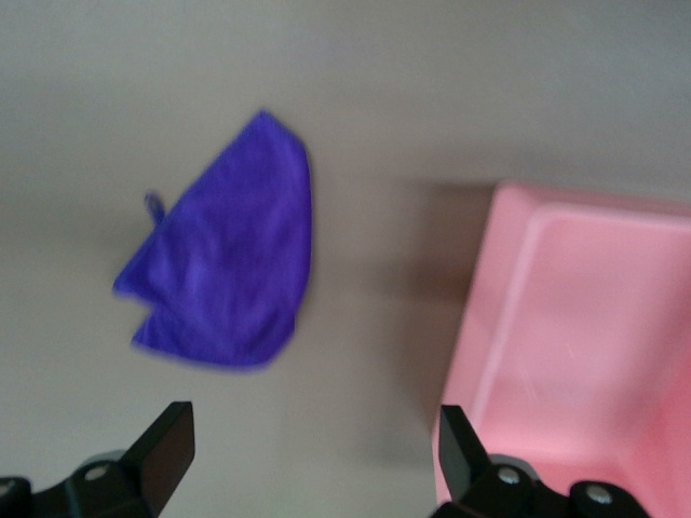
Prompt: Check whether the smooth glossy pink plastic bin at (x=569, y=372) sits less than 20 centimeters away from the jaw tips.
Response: no

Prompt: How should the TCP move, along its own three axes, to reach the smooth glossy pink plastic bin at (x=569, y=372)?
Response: right: 23.4 centimeters, down: 8.1 centimeters, forward: 24.0 centimeters

